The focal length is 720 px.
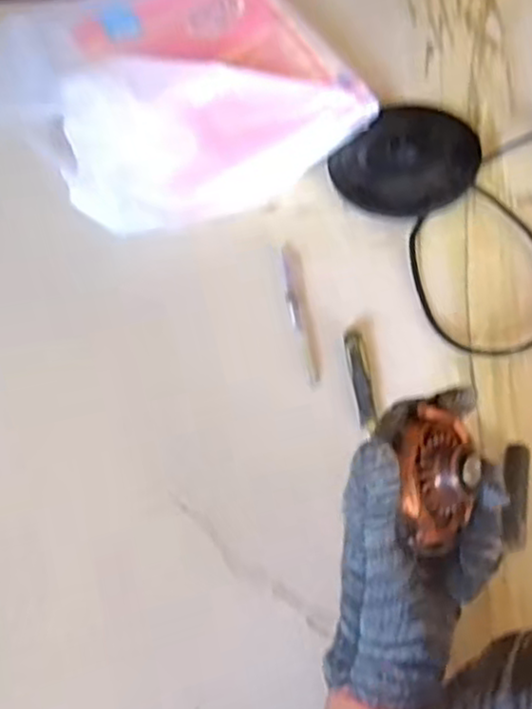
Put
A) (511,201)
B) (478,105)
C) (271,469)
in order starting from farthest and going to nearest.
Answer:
(478,105) > (511,201) > (271,469)

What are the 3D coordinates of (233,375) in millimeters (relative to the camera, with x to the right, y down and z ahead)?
(-22, 18, 606)

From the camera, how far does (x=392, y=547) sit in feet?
1.078

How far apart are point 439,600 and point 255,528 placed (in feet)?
0.668

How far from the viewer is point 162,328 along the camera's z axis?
65.0 cm

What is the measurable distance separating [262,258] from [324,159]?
0.403 feet

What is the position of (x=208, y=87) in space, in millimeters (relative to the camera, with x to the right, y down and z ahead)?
(-46, -239, 669)

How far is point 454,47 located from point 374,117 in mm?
156

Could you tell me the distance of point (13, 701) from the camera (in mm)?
532

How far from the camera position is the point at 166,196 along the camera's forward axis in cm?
67.6

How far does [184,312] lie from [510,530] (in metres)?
0.329

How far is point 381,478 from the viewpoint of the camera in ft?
1.035

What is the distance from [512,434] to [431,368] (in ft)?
0.280

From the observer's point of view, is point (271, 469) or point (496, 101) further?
point (496, 101)

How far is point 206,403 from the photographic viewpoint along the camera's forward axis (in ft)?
1.973

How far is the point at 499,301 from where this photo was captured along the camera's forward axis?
59.0 centimetres

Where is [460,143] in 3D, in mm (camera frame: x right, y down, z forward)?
(186, -200, 662)

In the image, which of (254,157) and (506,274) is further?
(254,157)

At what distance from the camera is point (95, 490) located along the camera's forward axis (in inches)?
23.37

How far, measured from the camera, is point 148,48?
80.0cm

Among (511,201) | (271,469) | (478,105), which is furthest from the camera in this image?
(478,105)

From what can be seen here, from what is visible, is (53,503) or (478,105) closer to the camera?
(53,503)
